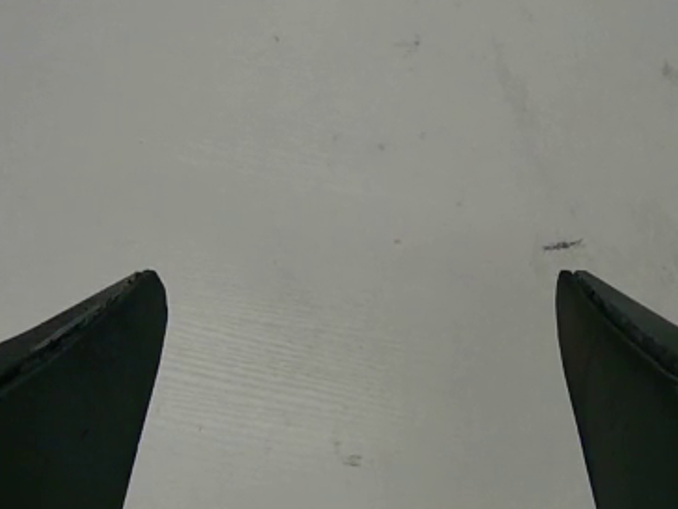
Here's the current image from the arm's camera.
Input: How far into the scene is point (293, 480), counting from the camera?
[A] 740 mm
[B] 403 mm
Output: [B] 403 mm
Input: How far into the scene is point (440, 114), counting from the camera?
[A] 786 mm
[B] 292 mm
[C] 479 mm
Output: [C] 479 mm
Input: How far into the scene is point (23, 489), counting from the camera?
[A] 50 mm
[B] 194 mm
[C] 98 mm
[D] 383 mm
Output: [C] 98 mm
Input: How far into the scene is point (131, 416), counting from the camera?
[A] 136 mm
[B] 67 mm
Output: [A] 136 mm
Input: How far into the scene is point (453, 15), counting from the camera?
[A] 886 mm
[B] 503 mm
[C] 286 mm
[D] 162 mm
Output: [B] 503 mm
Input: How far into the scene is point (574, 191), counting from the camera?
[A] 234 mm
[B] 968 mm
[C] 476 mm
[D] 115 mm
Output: [C] 476 mm
